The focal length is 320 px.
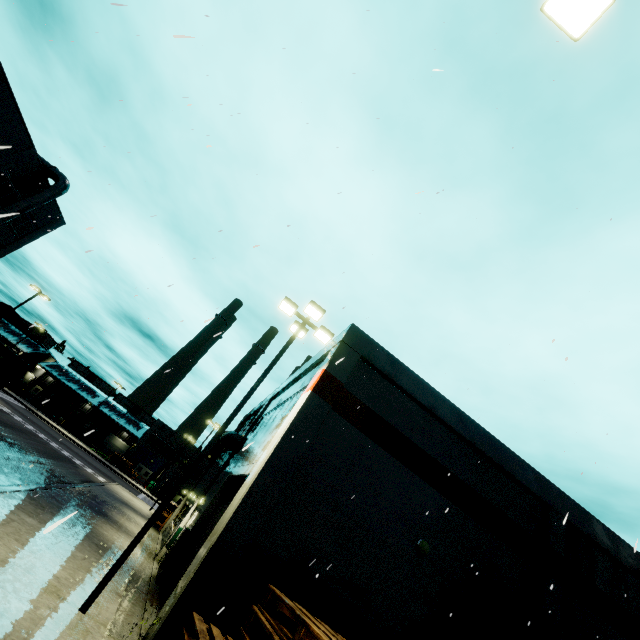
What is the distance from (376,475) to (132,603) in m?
8.49

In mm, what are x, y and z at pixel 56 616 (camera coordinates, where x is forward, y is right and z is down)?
(6402, -5272, 5932)

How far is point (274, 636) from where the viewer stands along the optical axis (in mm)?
2602

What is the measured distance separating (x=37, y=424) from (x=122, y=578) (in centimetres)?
3778

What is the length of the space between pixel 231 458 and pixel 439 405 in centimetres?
1221

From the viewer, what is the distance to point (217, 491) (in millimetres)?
15172

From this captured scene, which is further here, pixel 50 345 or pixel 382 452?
pixel 50 345

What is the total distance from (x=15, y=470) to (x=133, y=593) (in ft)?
30.4

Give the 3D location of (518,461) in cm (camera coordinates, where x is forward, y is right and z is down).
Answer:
(1352, 838, 598)

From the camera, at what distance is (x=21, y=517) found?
31.6ft

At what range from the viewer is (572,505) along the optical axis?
13.7 metres

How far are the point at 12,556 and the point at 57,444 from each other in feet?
110

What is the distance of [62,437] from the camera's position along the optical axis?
141ft

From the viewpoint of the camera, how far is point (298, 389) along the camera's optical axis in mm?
15219

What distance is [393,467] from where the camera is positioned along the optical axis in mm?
11484

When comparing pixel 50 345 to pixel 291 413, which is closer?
pixel 291 413

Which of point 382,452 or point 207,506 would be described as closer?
point 382,452

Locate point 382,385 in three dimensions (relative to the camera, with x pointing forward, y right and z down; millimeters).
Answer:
(12758, 2492, 2611)

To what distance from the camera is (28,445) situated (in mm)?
22312

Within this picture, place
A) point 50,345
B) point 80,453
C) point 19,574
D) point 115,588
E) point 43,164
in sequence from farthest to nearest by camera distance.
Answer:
point 50,345, point 80,453, point 43,164, point 115,588, point 19,574

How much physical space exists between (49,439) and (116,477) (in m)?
13.6

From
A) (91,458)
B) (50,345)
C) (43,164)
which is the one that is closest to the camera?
(43,164)

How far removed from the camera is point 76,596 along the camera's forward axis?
25.0 feet
